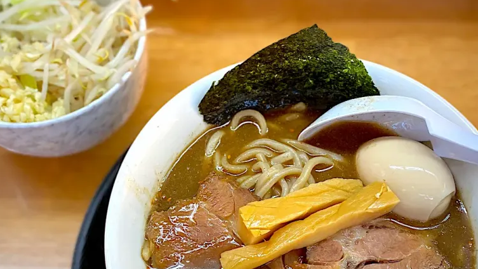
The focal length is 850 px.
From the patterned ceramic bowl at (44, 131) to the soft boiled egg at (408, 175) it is 0.21 m.
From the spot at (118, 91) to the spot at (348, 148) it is 0.14 m.
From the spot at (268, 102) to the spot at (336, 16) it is 0.14 m.
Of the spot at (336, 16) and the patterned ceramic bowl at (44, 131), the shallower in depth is the patterned ceramic bowl at (44, 131).
